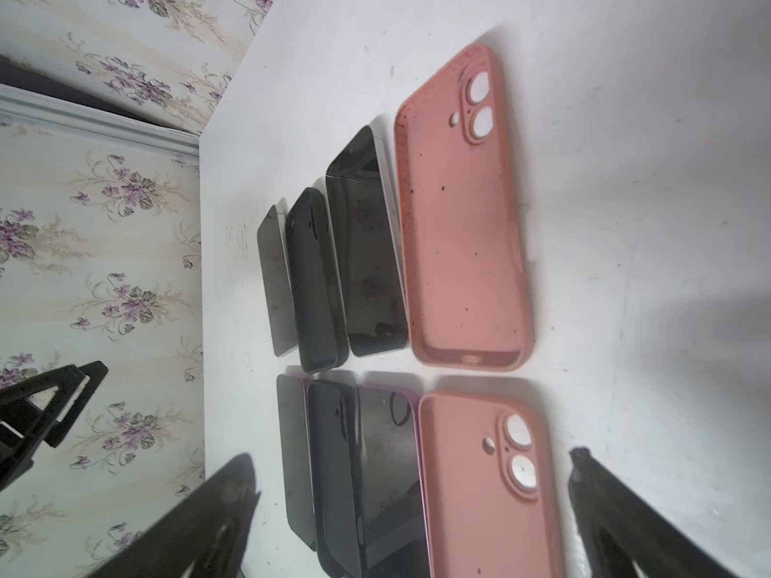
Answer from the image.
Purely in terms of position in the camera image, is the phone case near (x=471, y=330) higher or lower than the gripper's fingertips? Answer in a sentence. In the camera image, the phone case near (x=471, y=330) appears higher than the gripper's fingertips.
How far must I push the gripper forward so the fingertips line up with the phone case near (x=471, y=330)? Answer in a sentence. Along the tool axis, the phone case near (x=471, y=330) sits beyond the tool tip by 85 mm.
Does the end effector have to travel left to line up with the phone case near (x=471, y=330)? no
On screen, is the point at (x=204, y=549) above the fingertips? No.
